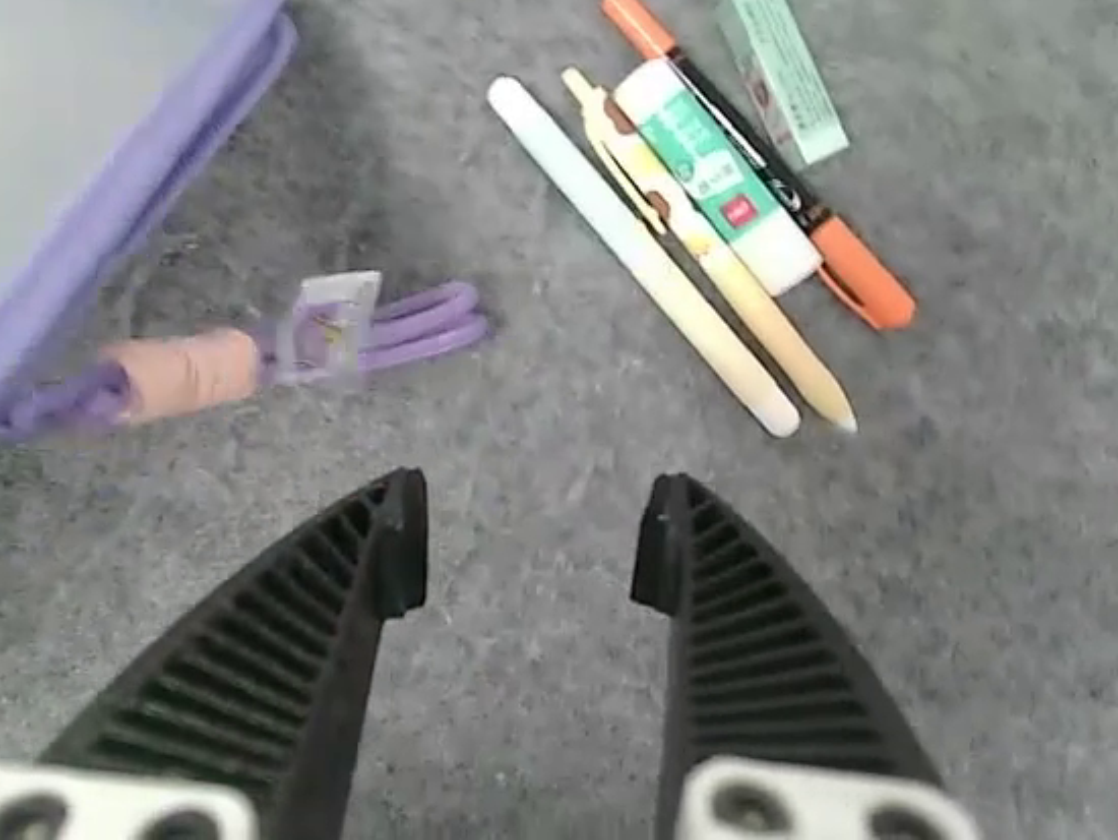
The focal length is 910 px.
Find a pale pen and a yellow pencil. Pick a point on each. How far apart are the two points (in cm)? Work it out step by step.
Pale pen: at (641, 261), depth ≈ 28.7 cm
Yellow pencil: at (742, 291), depth ≈ 28.6 cm
Offset across the image ≈ 3.3 cm
Depth offset = 28.7 − 28.6 = 0.1 cm
Distance = √(offset across the image² + depth offset²) = √(3.3² + 0.1²) = 3.3 cm
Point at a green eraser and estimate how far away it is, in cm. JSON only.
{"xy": [783, 68], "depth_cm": 28.8}
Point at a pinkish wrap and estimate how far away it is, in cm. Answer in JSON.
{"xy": [173, 369], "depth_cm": 24.1}
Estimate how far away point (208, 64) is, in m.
0.24
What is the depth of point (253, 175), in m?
0.29
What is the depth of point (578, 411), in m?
0.29
